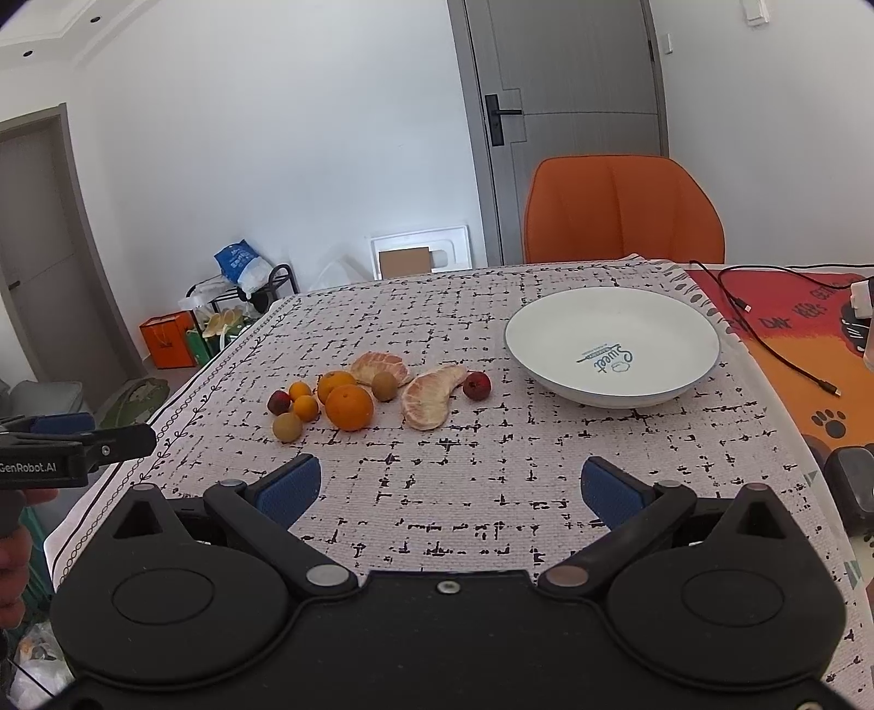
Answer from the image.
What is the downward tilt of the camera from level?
30 deg
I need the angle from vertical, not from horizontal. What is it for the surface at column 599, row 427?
90 deg
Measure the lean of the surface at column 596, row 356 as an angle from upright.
90 deg
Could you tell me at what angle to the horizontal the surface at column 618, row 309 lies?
41 deg
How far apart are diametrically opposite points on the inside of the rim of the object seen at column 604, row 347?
183 mm
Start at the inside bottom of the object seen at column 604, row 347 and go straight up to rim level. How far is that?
34 mm
